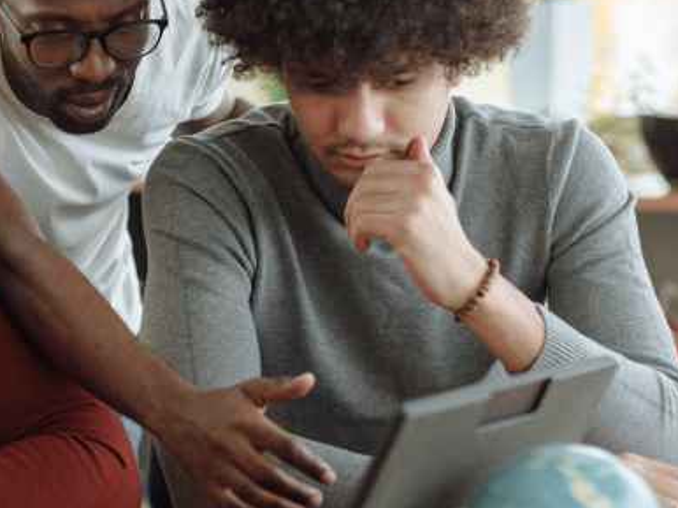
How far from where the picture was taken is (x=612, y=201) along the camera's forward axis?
1881 mm

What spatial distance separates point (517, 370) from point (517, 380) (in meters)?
0.41

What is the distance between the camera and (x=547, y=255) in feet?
6.11

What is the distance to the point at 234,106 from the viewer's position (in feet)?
8.70

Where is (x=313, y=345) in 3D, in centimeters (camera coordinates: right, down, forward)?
(-3, 10, 184)

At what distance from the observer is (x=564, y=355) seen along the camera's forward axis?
1.67 metres

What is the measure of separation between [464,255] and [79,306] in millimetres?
401

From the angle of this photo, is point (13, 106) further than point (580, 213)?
Yes

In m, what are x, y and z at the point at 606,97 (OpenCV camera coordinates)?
(0.74, -0.43, 4.81)

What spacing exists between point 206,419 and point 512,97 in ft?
10.1

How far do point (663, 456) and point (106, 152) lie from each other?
96 centimetres

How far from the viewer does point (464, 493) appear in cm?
130

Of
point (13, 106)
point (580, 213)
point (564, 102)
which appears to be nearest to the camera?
point (580, 213)

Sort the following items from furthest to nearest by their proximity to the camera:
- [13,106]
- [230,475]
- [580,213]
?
[13,106] > [580,213] > [230,475]

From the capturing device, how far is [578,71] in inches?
181

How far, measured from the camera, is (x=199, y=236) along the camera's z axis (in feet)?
5.95

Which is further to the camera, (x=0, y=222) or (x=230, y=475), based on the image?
(x=0, y=222)

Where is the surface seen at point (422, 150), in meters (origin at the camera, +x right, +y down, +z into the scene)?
(0.08, -0.10, 1.72)

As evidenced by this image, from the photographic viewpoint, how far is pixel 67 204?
2.33 meters

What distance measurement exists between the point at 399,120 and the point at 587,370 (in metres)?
0.47

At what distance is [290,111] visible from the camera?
196cm

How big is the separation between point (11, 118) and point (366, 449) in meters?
0.69

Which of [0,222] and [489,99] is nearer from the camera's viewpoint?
[0,222]
